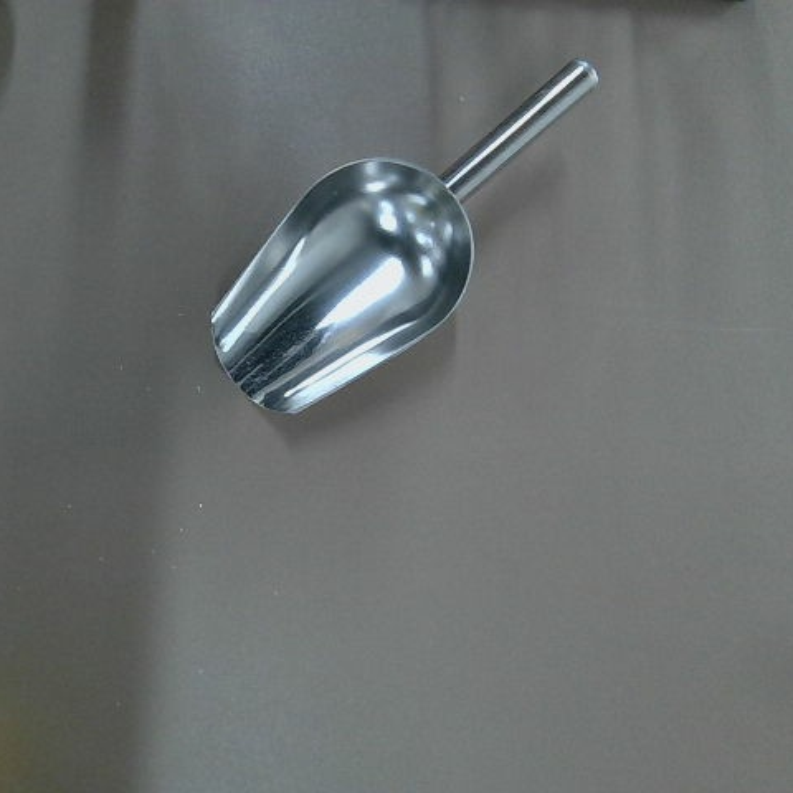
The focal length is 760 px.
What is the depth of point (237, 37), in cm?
43.9
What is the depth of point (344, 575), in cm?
40.7
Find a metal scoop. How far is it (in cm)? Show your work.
Position in the image: (359, 273)
Edges: (353, 163), (467, 278)
Apparent size = √((467 - 353)² + (278 - 163)²) = 162 px
Real size ≈ 8.3 cm
Distance = focal length × real size / apparent size = 760 × 8.3 / 162 = 38.9 cm
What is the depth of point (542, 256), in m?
0.43
